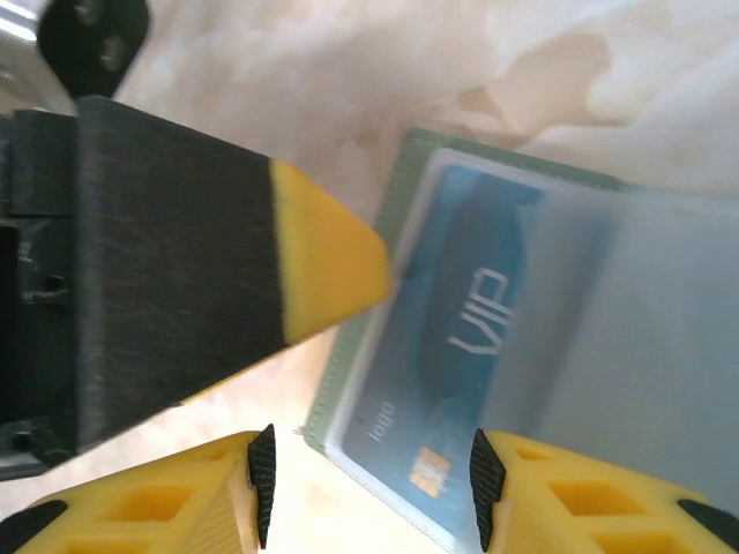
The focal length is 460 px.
> Hey, how wide's the bluish card located at (417, 410)? Give it in centimetres. A rough figure will do.
3 centimetres.
> Along its longest axis, how long is the bluish card located at (417, 410)? Give it in centimetres. A rough figure will do.
9 centimetres.
> how far away is the bluish card located at (417, 410) from the camera in this shot
Give it in centimetres. A rough figure will do.
12 centimetres.
